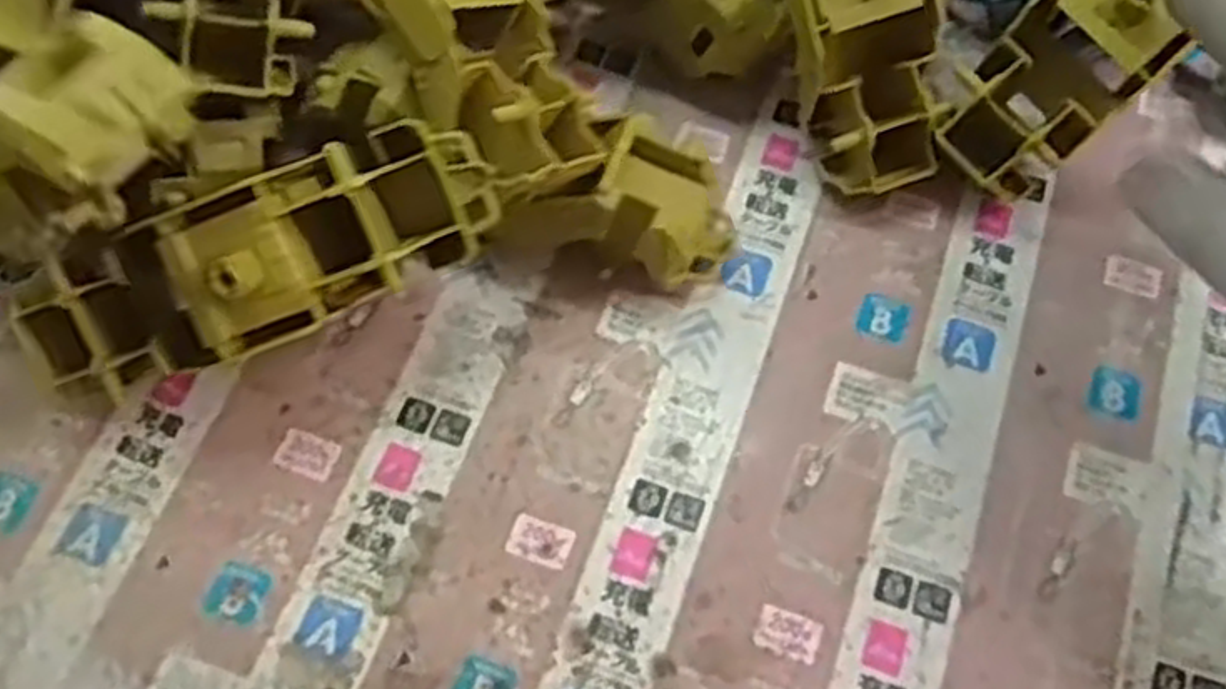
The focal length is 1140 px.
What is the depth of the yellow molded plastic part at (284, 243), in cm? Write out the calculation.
Opposite edges: (25, 351), (488, 172)
Real size ≈ 17.9 cm
Apparent size = √((488 − 25)² + (351 − 172)²) = 496 px
Distance from the camera = focal length × real size ÷ apparent size = 1140 × 17.9 ÷ 496 = 41.1 cm
